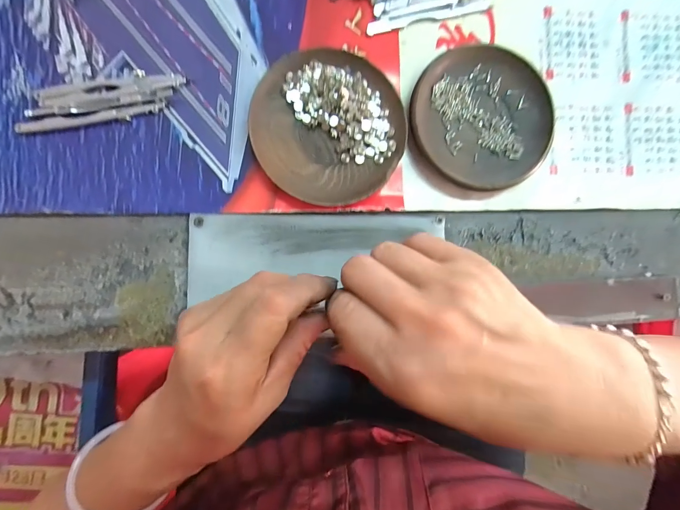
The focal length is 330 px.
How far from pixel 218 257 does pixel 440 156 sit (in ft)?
0.611

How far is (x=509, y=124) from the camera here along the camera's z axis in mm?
273

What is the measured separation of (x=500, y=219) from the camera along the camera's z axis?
280 millimetres

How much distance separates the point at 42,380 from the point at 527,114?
580mm

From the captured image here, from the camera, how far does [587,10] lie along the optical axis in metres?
0.289

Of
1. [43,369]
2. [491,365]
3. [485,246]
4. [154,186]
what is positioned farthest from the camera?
[43,369]

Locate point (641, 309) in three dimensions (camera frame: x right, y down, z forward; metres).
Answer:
(0.258, 0.046, 0.287)

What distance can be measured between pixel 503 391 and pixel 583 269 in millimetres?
214

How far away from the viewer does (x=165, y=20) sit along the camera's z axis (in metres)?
0.253

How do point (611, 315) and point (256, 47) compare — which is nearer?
point (256, 47)

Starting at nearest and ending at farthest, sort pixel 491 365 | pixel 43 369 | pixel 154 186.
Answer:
pixel 491 365
pixel 154 186
pixel 43 369

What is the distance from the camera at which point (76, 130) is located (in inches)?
9.64

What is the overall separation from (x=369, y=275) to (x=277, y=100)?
0.557 ft

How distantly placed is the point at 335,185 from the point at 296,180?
0.030 m

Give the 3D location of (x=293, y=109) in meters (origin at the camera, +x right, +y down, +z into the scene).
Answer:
(-0.036, -0.110, 0.252)

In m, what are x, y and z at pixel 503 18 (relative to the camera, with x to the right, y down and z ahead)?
(0.137, -0.198, 0.280)

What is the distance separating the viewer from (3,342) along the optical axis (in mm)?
238

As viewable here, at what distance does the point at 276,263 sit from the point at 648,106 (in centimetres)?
34.8

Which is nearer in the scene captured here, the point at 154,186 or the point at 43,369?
the point at 154,186

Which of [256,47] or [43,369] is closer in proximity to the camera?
[256,47]

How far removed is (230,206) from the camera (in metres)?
0.254

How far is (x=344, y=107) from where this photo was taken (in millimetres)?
250

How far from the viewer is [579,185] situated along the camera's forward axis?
0.928 feet
